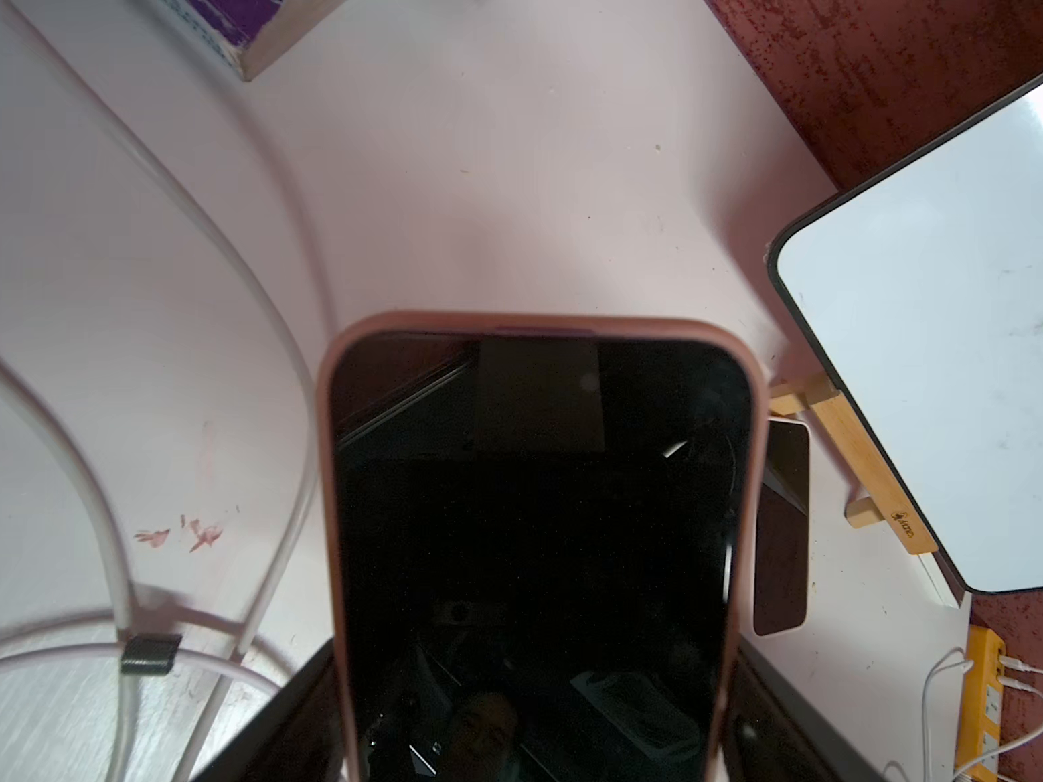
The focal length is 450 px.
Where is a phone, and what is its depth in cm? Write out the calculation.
Pixel: (539, 456)
Opposite edges: (330, 558), (752, 558)
Size in the image = 752 − 330 = 422 px
Actual size ≈ 7.6 cm
Distance from the camera = focal length × actual size / size in the image = 450 × 7.6 / 422 = 8.1 cm
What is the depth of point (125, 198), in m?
0.16
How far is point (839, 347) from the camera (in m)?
0.29
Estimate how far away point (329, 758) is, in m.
0.08
